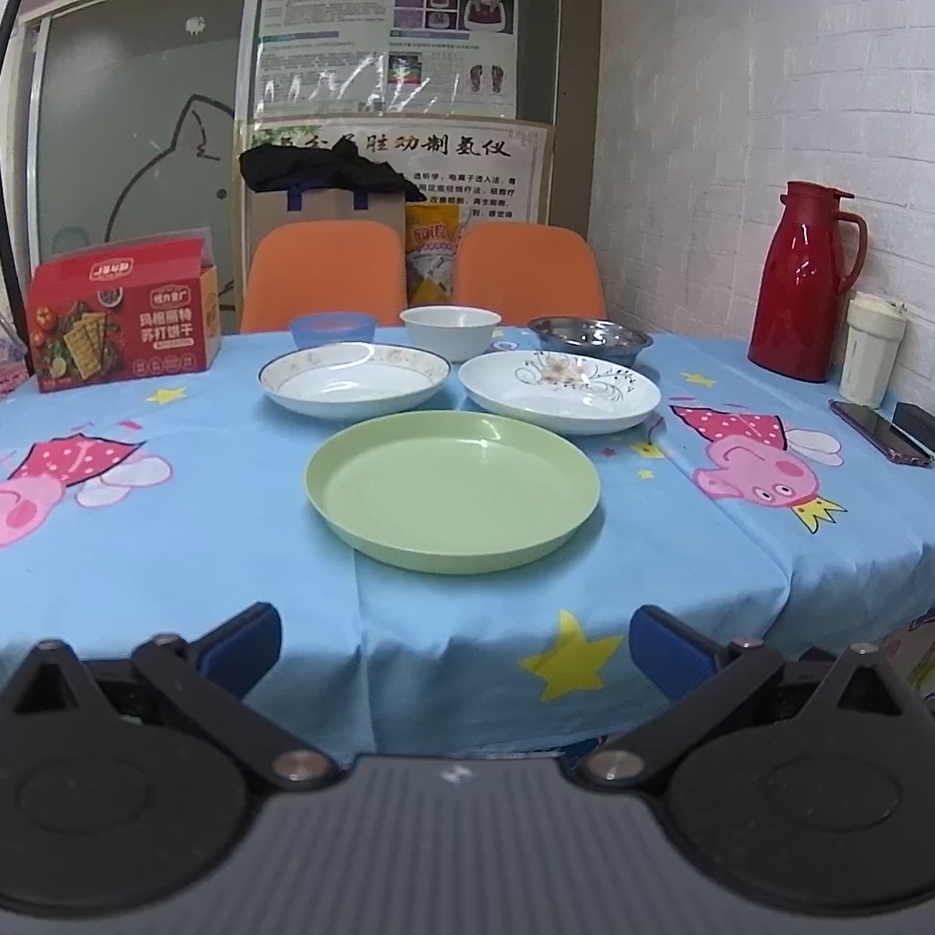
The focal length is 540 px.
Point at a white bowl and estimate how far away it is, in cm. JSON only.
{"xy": [458, 332], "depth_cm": 56.4}
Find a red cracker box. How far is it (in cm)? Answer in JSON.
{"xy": [126, 310], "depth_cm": 49.3}
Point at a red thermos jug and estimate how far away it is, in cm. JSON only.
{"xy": [805, 283], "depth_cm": 61.8}
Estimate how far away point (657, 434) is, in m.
0.437
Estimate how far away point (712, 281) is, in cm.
99.6
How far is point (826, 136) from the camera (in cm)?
59.1
